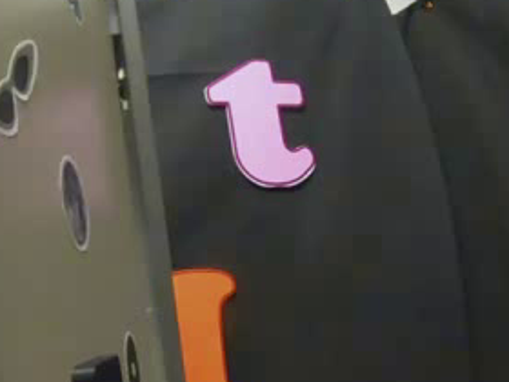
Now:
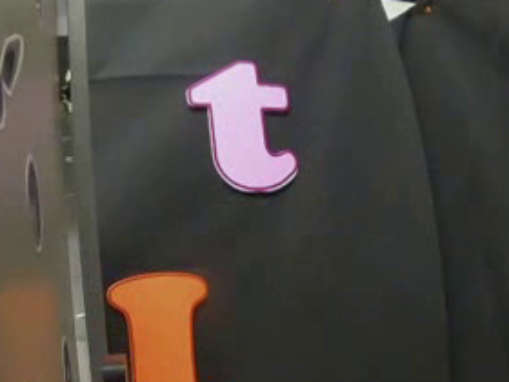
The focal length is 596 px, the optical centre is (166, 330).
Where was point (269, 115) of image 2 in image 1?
[286, 111]
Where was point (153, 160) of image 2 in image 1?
[176, 159]
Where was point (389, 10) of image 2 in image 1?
[392, 6]
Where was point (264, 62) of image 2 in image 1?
[277, 60]
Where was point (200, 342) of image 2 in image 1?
[229, 337]
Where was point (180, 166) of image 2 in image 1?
[203, 164]
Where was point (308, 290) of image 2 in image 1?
[331, 282]
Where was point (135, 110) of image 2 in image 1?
[153, 109]
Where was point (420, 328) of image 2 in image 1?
[440, 316]
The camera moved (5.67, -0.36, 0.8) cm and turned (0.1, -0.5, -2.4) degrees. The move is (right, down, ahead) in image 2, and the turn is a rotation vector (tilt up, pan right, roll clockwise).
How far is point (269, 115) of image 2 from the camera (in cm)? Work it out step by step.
Same point in image 1: (286, 111)
Lens distortion: too large to triangulate
Depth: about 97.0 cm
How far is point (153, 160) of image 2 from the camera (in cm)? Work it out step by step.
Same point in image 1: (176, 159)
Lens distortion: too large to triangulate
Depth: about 94.8 cm
